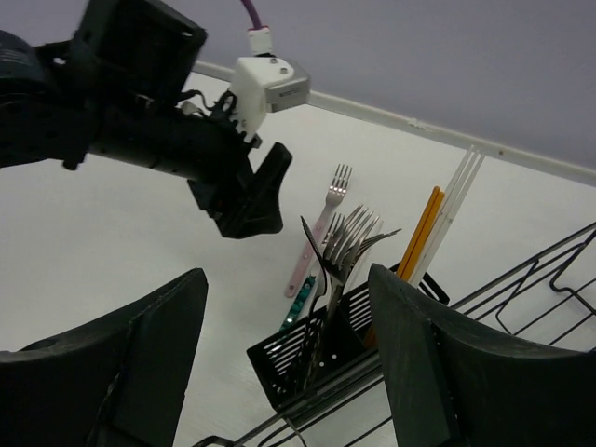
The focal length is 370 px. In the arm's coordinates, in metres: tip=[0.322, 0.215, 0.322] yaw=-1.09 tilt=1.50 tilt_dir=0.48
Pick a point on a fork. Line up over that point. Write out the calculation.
Fork: pixel (338, 188)
Going straight down, the gripper lands at: (311, 379)
Error right in the image ≈ 0.043 m
Error up in the image ≈ 0.294 m
Image right, in the arm's axes = (cos(yaw), sin(yaw)) = (cos(-1.09), sin(-1.09)) = (0.462, -0.887)
Image up, in the arm's axes = (-sin(yaw), cos(yaw)) = (0.887, 0.462)
Move = error right · image right + error up · image up = 0.043 · (0.462, -0.887) + 0.294 · (0.887, 0.462) = (0.281, 0.098) m
Goal = tip + move = (0.322, 0.215) + (0.281, 0.098) = (0.603, 0.313) m
Length of the move = √(0.281² + 0.098²) = 0.298 m
Lined up already (within 0.02 m)? 0.298 ≥ 0.02, so no
